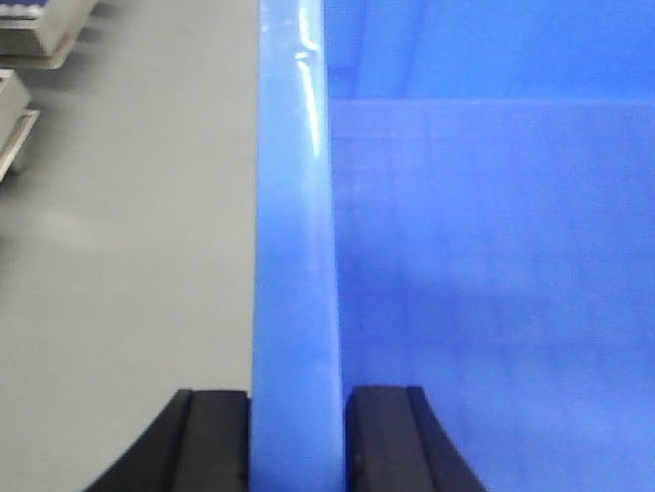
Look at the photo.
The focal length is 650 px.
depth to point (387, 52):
0.334 m
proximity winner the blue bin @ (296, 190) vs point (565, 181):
the blue bin @ (296, 190)
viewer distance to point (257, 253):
0.106 m
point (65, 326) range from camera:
1.179 m
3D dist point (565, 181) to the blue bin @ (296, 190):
0.242 m
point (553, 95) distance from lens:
0.343 m
